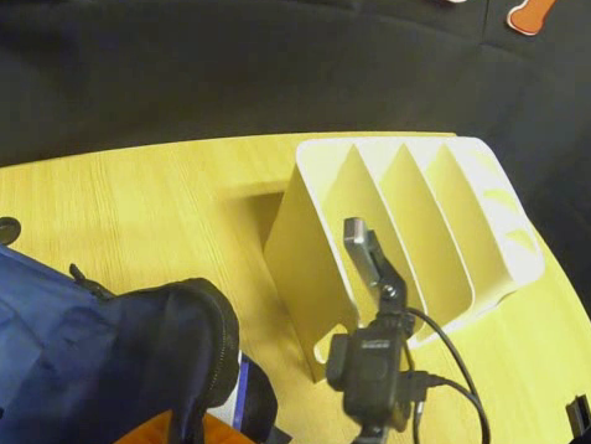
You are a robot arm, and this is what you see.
Which one is more distant from the lens: the surface at (465, 132) or the wooden table at pixel (129, 202)?
a) the wooden table at pixel (129, 202) b) the surface at (465, 132)
b
Relative to the camera, is the surface at (257, 27) nearer than the surface at (466, 248)?
a) No b) Yes
b
Along the viewing direction, how far away is the cream bookshelf at pixel (414, 226)?
a) 0.501m b) 0.783m
a
Depth comparison between the surface at (504, 342) and the surface at (13, 227): which is farther?
a) the surface at (13, 227) b) the surface at (504, 342)
b
